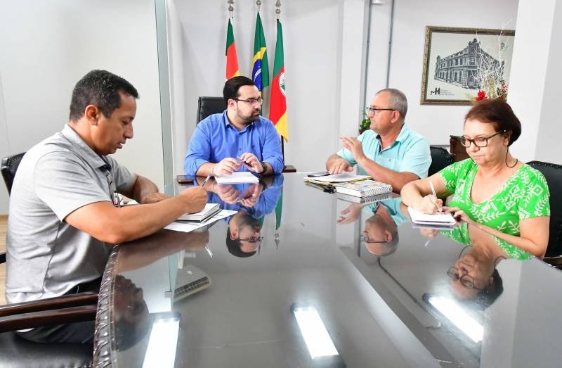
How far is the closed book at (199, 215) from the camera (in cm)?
131.1
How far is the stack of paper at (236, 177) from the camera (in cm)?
206.2
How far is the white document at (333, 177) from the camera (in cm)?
206.1
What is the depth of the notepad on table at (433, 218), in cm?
133.3
